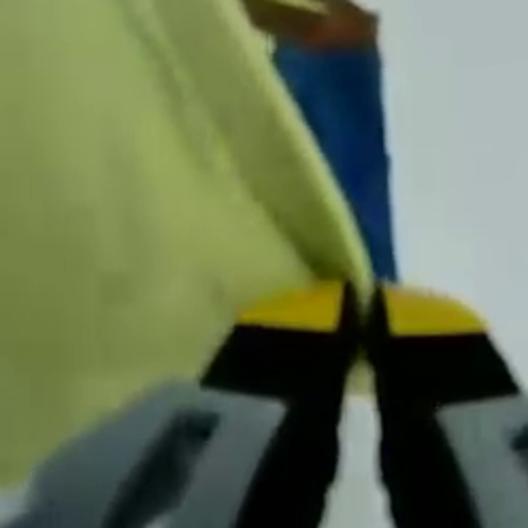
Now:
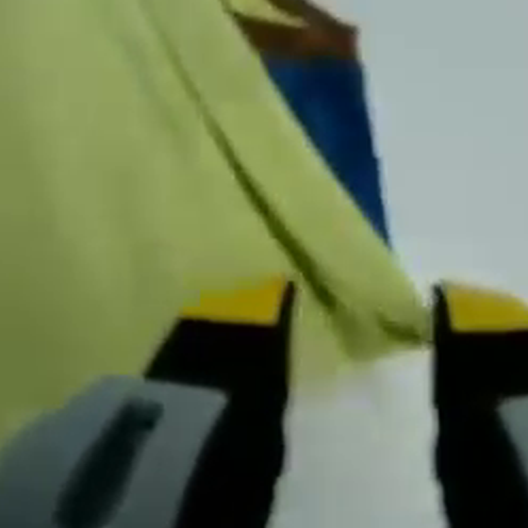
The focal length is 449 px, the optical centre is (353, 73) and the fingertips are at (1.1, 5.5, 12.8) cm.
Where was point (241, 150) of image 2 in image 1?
[244, 144]
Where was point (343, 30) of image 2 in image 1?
[365, 18]
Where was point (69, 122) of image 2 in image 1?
[72, 104]
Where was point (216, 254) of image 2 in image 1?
[221, 256]
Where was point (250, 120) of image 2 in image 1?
[254, 113]
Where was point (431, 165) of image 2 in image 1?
[443, 166]
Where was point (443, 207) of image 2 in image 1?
[451, 212]
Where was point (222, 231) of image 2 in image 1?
[227, 230]
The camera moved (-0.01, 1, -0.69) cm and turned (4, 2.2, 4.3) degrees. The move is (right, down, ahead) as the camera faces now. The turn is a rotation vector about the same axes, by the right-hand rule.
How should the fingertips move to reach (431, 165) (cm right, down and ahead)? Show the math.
In image 1: (443, 166)
Lens distortion: small
With the camera's turn undone = (443, 166) rotated by (-4, -2.2, -4.3) degrees = (434, 192)
Disparity in y = 192 - 165 = 27 px
Pixels from centre = 192 - 73 = 119 px
Depth = (focal length * move down - pixels from centre * move ahead) / disparity = (449 * 1 - 119 * (-0.69)) / 27 = (449 - (-82.11)) / 27 = 531.11 / 27 = 19.7 cm
Right of the camera = (x - centre x) * depth / focal length = (431 - 353) * 19.7 / 449 = 3.4 cm
Down from the camera = (y - centre y) * depth / focal length = (165 - 73) * 19.7 / 449 = 4.0 cm
Offset = (right, down, depth) - fingertips = (3.4, 4.0, 19.7) - (1.1, 5.5, 12.8) = (2.3, -1.5, 6.9) cm
Between the fingers? no
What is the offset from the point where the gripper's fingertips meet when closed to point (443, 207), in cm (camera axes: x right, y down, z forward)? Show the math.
In image 1: (451, 212)
Lens distortion: small
With the camera's turn undone = (451, 212) rotated by (-4, -2.2, -4.3) degrees = (447, 239)
Disparity in y = 239 - 207 = 32 px
Pixels from centre = 239 - 73 = 166 px
Depth = (focal length * move down - pixels from centre * move ahead) / disparity = (449 * 1 - 166 * (-0.69)) / 32 = (449 - (-114.54)) / 32 = 563.54 / 32 = 17.6 cm
Right of the camera ~ 3.7 cm
Down from the camera ~ 5.5 cm
Offset = (right, down, depth) - fingertips = (3.7, 5.5, 17.6) - (1.1, 5.5, 12.8) = (2.6, 0.0, 4.8) cm
Between the fingers? no
